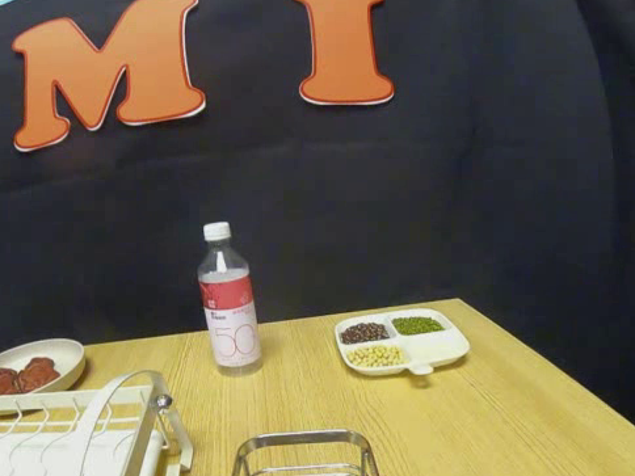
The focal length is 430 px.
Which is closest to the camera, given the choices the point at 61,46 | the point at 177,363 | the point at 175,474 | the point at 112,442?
the point at 175,474

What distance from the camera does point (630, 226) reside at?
23.55 inches

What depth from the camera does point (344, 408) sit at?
0.361 m

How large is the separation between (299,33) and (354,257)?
16.91 inches

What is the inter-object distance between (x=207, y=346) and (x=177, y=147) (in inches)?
13.59

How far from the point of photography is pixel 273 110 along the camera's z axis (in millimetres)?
632

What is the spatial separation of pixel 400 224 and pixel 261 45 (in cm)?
39.7

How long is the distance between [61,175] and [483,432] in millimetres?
701

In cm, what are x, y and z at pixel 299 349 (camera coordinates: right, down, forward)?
(-2.1, 15.3, 50.0)

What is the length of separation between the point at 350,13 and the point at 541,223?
50.1 cm

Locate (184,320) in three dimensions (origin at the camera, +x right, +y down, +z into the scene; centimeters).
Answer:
(-21.4, 14.7, 65.5)

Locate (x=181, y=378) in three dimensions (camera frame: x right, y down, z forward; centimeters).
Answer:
(-15.7, 18.0, 45.1)

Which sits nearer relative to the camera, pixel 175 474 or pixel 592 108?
pixel 175 474

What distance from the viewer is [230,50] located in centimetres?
61.2

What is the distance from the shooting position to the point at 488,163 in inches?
26.40

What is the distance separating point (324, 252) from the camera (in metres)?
0.666

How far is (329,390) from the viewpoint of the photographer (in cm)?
39.8

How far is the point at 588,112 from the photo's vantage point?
0.621 m

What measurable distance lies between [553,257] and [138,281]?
0.684 metres

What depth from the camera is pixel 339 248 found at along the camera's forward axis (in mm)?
667

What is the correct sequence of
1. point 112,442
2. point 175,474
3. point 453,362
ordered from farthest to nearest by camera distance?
point 453,362 > point 112,442 > point 175,474

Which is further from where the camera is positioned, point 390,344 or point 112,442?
point 390,344

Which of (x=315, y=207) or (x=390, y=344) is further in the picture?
(x=315, y=207)
